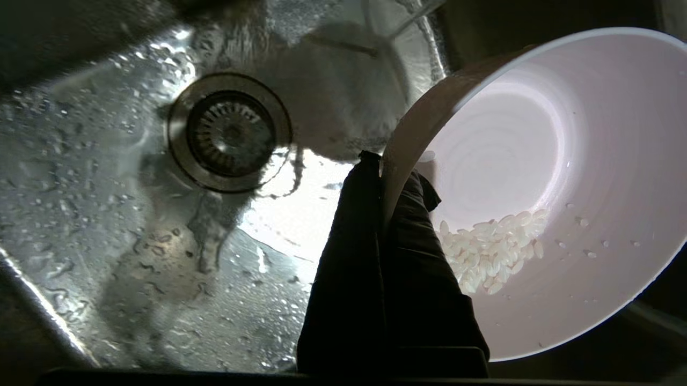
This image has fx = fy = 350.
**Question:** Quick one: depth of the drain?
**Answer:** 35cm.

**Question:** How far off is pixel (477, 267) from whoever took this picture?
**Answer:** 17cm.

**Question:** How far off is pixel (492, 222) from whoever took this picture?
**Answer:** 18cm.

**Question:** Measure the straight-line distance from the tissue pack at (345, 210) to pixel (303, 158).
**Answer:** Not in frame.

